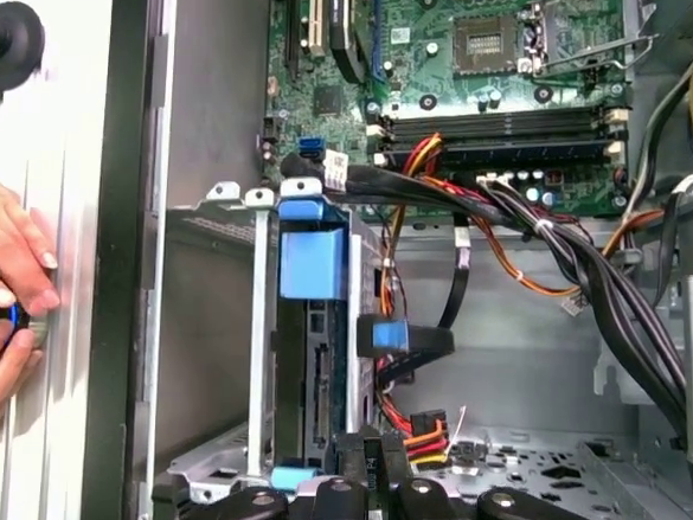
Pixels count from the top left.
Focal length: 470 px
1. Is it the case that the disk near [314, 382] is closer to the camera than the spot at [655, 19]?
yes
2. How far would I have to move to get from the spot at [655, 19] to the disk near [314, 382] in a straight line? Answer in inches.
11
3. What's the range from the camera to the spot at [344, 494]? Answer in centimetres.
11
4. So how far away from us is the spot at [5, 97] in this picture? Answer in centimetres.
43
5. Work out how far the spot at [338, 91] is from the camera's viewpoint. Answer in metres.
0.34
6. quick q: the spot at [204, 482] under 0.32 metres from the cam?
yes
